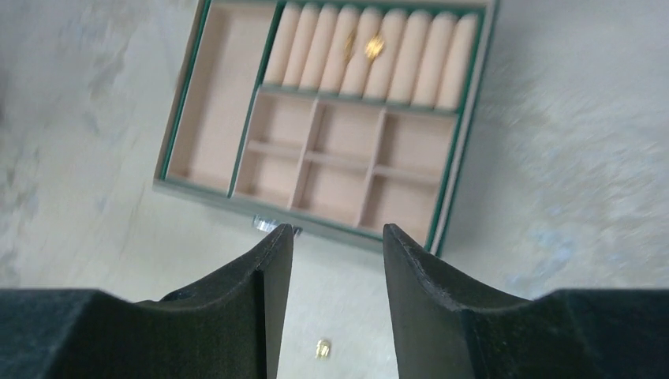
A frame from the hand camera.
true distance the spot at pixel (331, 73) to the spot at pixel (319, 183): 8 cm
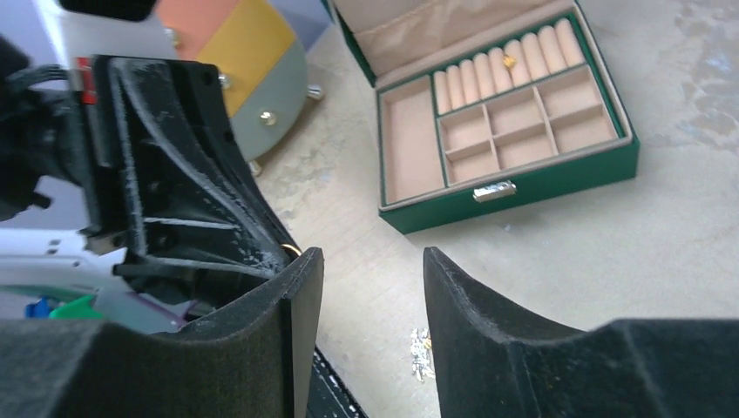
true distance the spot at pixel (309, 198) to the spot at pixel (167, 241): 33 cm
